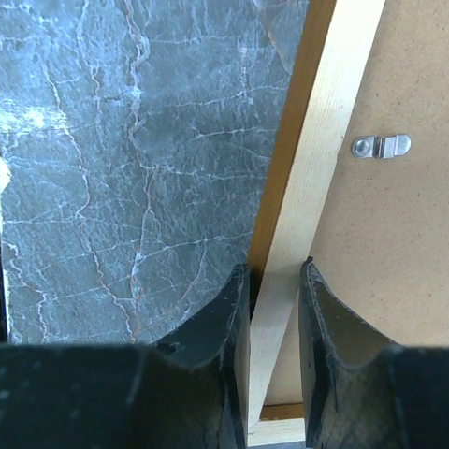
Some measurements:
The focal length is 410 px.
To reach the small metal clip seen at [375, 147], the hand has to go right.
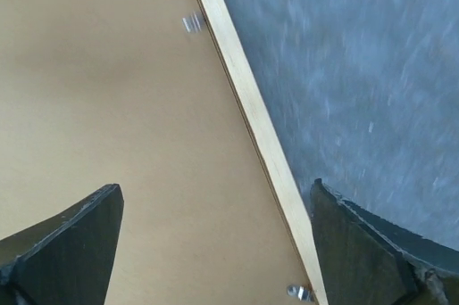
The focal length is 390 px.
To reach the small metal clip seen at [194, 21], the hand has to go left.
